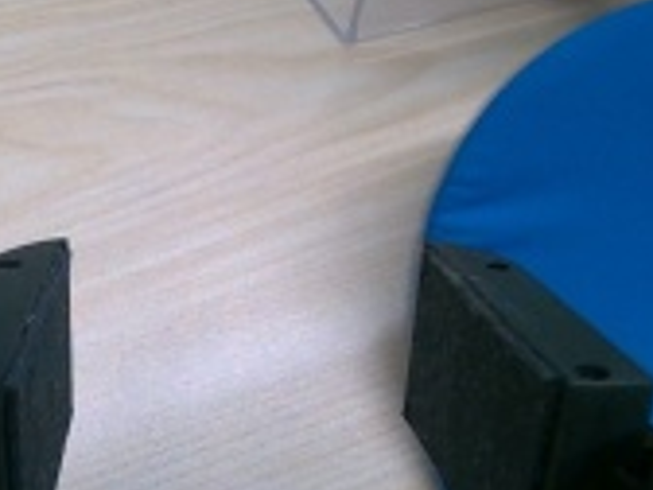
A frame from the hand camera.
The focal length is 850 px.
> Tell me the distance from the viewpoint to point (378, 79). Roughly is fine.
232 mm
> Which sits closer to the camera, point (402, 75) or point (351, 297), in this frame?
point (351, 297)
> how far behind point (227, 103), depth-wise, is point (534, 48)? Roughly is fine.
38 mm
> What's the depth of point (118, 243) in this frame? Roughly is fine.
182 mm
